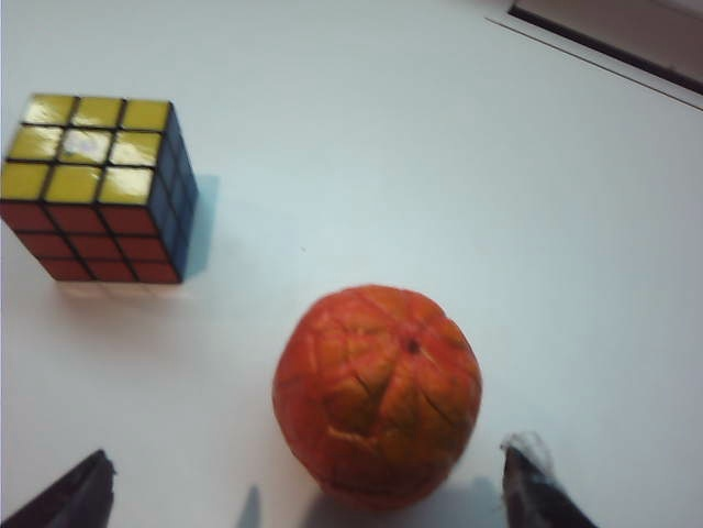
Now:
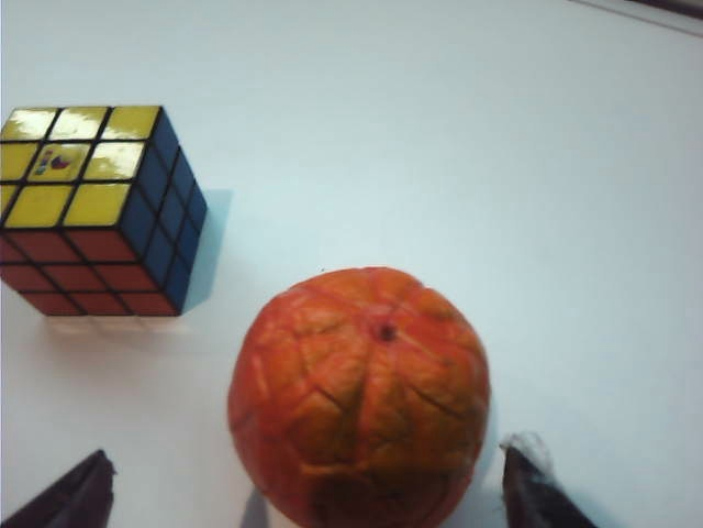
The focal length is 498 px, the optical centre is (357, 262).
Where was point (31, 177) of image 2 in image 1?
[62, 158]
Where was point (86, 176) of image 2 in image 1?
[112, 160]
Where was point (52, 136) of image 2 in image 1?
[74, 123]
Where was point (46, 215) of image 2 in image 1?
[81, 192]
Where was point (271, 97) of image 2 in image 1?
[251, 91]
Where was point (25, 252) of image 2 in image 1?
[57, 223]
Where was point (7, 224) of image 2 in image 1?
[46, 198]
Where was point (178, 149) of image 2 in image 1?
[180, 139]
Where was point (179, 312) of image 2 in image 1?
[180, 281]
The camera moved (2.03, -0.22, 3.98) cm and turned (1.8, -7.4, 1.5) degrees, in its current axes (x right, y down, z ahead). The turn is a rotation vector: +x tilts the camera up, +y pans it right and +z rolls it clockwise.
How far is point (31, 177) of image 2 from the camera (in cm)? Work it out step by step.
In image 1: (62, 158)
Lens distortion: small
With the camera's turn undone = (62, 158) rotated by (-1.8, 7.4, -1.5) degrees = (142, 187)
Parallax in x = 142 - 31 = 111 px
Pixels from centre = 142 - 357 = -215 px
Depth = (focal length · move right - pixels from centre · move ahead) / parallax = (498 · 2.03 - (-215) · 3.98) / 111 = (1010.94 - (-855.7)) / 111 = 1866.64 / 111 = 16.8 cm
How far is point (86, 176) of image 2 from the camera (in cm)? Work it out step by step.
In image 1: (112, 160)
Lens distortion: small
With the camera's turn undone = (112, 160) rotated by (-1.8, 7.4, -1.5) degrees = (186, 186)
Parallax in x = 186 - 86 = 100 px
Pixels from centre = 186 - 357 = -171 px
Depth = (focal length · move right - pixels from centre · move ahead) / parallax = (498 · 2.03 - (-171) · 3.98) / 100 = (1010.94 - (-680.58)) / 100 = 1691.52 / 100 = 16.9 cm
